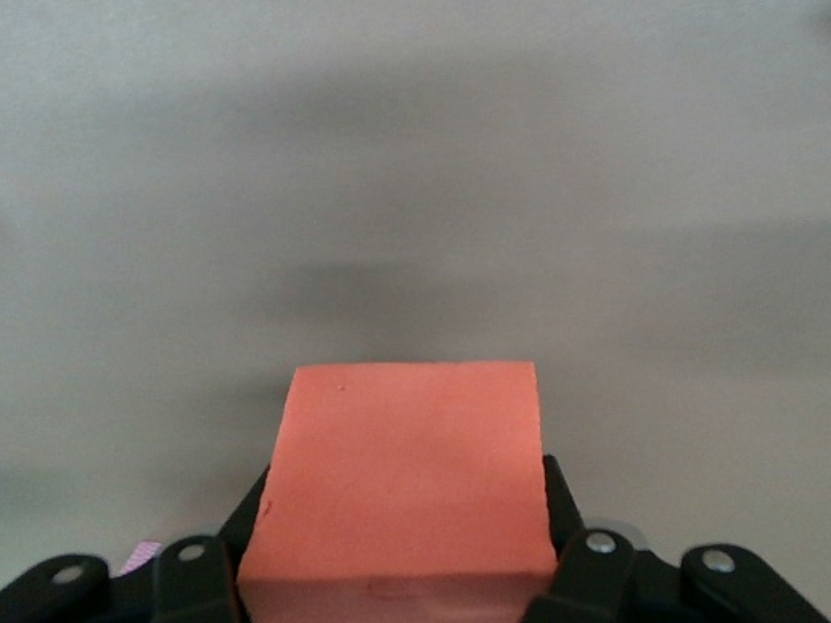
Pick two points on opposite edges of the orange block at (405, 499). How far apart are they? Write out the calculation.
Real size ≈ 6.0 cm
Opposite edges: (262, 499), (544, 499)
Size in the image = 544 - 262 = 282 px
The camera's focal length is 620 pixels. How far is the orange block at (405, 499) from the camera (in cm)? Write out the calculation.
Depth = focal length * real size / size in the image = 620 * 6.0 / 282 = 13.2 cm
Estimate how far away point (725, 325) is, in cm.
29.7
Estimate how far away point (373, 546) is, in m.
0.12
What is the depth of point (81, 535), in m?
0.43
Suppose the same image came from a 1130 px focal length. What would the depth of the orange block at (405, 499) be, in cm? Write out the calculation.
Depth = focal length * real size / size in the image = 1130 * 6.0 / 282 = 24.0 cm
